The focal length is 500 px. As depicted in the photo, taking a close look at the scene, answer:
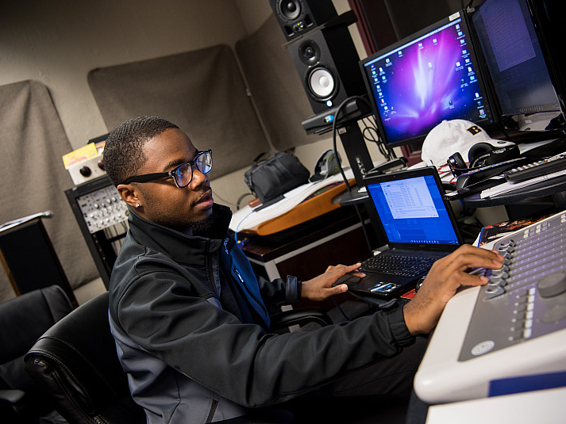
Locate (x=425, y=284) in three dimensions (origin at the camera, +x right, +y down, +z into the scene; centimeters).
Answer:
(23, 12, 81)

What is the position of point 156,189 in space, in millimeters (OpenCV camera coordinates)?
(-304, -55, 1217)

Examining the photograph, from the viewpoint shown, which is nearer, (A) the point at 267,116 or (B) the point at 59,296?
(B) the point at 59,296

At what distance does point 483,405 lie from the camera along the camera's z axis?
44cm

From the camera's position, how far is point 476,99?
1.57 meters

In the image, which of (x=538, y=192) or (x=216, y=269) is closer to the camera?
(x=538, y=192)

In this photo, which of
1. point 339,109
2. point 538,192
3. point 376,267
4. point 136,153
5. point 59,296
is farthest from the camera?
point 59,296

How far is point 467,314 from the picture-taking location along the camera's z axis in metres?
0.61

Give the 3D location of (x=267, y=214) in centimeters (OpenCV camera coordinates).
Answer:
(-7, 1, 219)

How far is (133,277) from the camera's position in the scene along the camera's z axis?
1.06 m

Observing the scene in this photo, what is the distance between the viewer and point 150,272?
1.07m

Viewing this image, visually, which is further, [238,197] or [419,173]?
[238,197]

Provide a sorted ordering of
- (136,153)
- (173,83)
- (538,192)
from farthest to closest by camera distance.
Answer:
(173,83), (136,153), (538,192)

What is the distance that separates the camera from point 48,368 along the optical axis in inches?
44.5

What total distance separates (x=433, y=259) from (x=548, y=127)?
48cm

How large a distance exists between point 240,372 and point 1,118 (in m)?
3.68

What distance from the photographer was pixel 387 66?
1856mm

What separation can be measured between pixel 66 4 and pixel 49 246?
222cm

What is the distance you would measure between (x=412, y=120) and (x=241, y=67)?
328 centimetres

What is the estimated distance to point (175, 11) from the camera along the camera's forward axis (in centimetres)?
455

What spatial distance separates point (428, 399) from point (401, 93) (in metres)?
1.53

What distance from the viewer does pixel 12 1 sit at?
392cm

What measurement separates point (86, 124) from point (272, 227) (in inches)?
105
